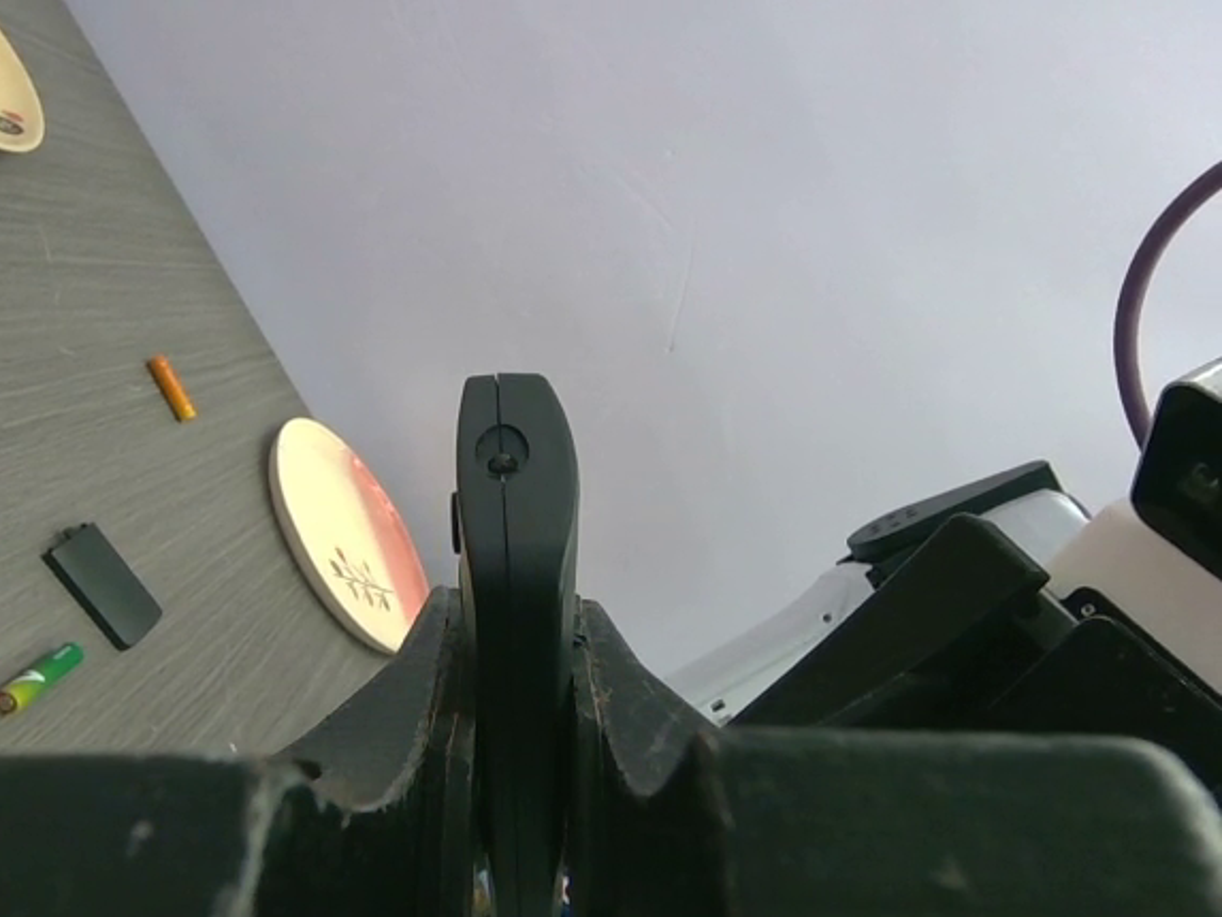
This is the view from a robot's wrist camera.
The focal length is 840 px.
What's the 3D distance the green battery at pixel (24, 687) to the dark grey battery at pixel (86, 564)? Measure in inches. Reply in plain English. Straight-line distance, the green battery at pixel (24, 687) to the dark grey battery at pixel (86, 564): 3.3 inches.
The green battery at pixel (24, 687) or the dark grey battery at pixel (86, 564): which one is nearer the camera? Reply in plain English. Between the green battery at pixel (24, 687) and the dark grey battery at pixel (86, 564), the lens is nearest to the green battery.
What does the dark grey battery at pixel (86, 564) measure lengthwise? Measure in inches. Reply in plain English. The maximum extent of the dark grey battery at pixel (86, 564) is roughly 2.3 inches.
